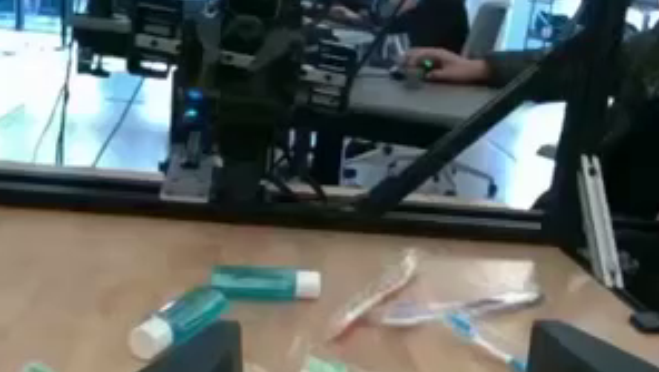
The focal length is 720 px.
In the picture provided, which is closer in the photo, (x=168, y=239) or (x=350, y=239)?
(x=168, y=239)

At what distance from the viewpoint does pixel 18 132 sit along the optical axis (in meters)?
4.080

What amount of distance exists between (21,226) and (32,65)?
4.997 metres

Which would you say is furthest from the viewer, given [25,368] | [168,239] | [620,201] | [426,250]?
[620,201]

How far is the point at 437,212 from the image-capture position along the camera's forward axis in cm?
82.2

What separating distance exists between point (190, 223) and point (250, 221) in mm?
65

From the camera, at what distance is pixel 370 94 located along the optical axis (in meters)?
1.285

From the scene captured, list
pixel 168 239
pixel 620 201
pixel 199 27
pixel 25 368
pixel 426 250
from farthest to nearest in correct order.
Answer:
pixel 620 201 → pixel 426 250 → pixel 168 239 → pixel 199 27 → pixel 25 368

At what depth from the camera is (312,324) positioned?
1.796 feet

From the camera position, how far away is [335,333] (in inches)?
20.95

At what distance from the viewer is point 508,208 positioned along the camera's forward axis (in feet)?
2.769

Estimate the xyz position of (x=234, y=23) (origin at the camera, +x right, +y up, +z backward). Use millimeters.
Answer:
(-76, 129, -581)

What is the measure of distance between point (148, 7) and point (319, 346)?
0.984 feet

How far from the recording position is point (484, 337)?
0.559m

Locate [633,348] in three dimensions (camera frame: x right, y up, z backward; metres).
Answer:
(0.240, -0.129, -0.568)

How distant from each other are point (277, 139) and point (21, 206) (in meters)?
0.268

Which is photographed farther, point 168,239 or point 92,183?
point 92,183

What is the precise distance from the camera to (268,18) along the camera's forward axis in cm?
59.0

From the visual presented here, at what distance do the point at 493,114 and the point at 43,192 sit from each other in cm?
46.7

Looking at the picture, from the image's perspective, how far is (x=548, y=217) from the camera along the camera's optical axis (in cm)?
79.8

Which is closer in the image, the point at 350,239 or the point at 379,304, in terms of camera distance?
the point at 379,304

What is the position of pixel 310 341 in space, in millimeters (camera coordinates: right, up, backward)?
(-14, -113, -519)

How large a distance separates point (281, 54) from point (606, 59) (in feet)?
1.213
